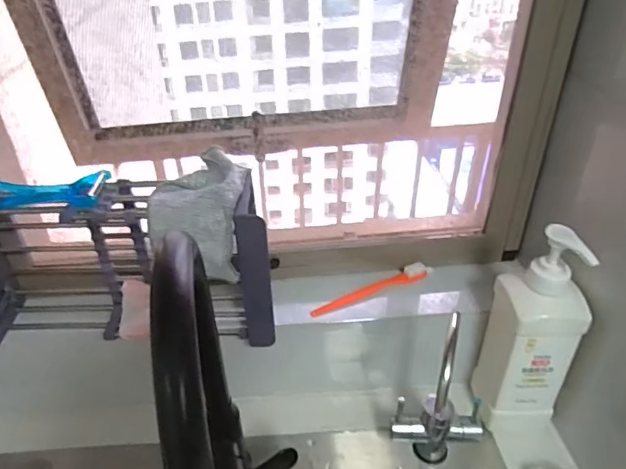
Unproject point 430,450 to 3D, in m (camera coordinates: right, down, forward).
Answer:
(0.145, 0.268, 0.645)

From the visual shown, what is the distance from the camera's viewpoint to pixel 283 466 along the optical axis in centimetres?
53.0

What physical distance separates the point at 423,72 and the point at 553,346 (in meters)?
0.48

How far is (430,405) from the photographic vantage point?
608mm

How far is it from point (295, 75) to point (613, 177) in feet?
1.40

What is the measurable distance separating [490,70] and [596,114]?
258 mm

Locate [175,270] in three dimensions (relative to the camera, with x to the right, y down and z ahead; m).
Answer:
(-0.087, 0.023, 0.315)

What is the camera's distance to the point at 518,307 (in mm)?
566

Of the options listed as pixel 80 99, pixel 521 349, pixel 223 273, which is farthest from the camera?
pixel 80 99

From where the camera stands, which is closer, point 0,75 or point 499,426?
point 499,426

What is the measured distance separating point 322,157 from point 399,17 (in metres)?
0.25

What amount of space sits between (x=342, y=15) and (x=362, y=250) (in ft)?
1.09

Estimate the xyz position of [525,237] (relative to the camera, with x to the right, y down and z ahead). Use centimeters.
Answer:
(27.9, 0.4, 69.5)

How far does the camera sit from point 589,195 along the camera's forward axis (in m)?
0.63

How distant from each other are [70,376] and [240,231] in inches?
14.44

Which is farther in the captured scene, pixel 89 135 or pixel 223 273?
pixel 89 135

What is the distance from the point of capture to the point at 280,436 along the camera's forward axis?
671 millimetres

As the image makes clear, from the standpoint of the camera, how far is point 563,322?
56.0 centimetres

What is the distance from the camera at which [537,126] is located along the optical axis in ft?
1.95

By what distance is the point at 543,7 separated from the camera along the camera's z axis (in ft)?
1.67

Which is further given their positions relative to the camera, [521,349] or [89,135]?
[89,135]

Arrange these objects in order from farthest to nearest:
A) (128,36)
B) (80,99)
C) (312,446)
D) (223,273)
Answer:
(80,99), (312,446), (223,273), (128,36)

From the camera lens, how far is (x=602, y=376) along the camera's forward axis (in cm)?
61.8
